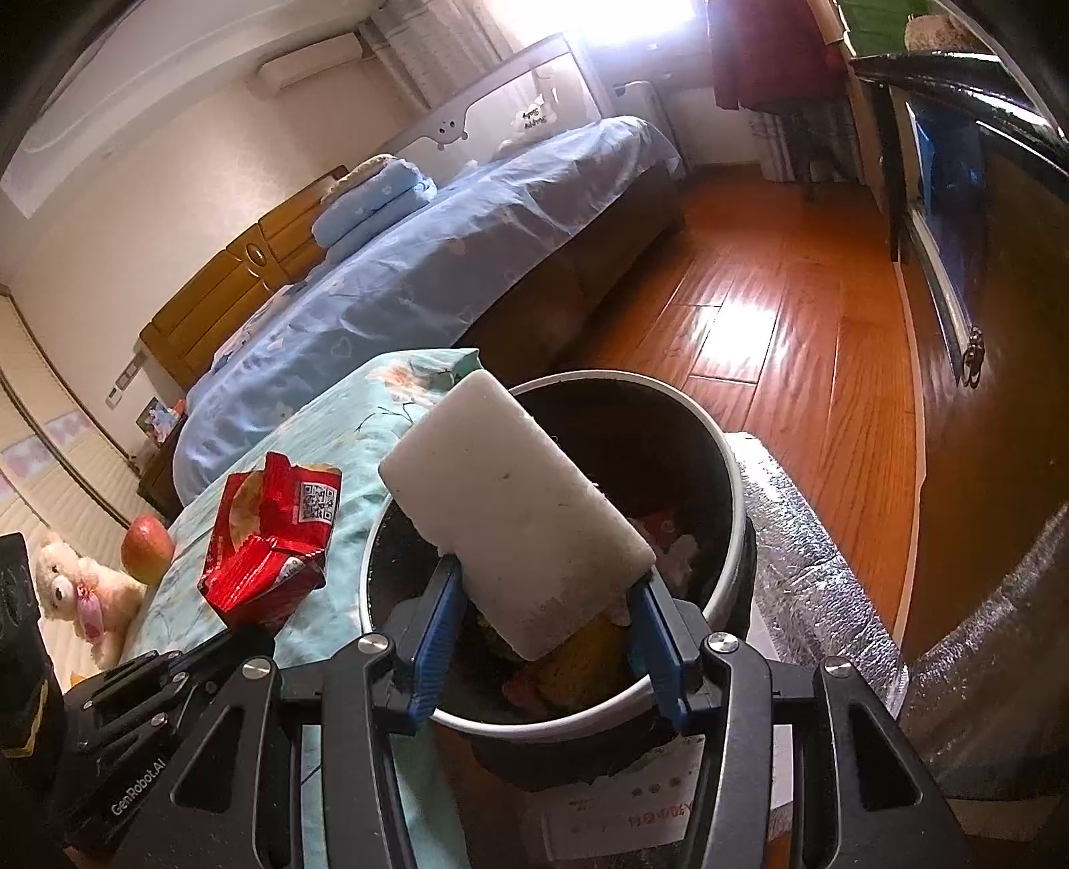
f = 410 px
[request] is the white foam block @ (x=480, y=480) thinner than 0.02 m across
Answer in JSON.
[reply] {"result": false}
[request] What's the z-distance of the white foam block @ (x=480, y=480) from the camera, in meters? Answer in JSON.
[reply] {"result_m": 0.116}
